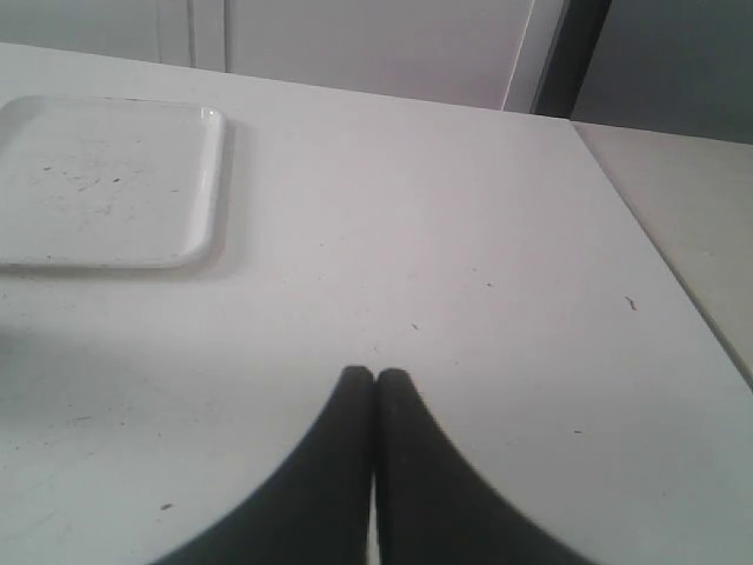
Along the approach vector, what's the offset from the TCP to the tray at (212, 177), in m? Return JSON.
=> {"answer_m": 0.391}
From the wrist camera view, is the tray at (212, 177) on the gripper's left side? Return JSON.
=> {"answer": true}
